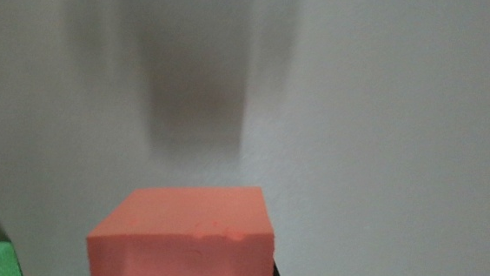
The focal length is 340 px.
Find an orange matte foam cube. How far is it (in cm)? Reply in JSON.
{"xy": [182, 257], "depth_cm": 10.6}
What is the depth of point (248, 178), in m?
0.253
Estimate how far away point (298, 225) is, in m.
0.264
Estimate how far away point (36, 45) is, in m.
0.227
